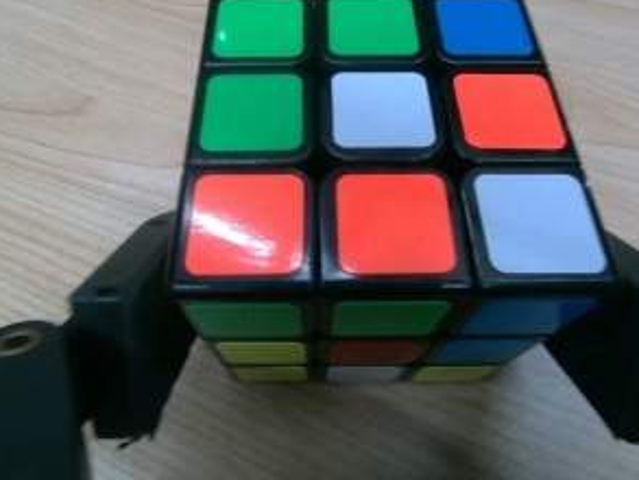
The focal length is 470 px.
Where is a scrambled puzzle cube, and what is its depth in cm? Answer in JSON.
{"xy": [376, 175], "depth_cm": 6.0}
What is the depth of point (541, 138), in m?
0.06
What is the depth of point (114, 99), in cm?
14.4
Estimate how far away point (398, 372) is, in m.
0.09
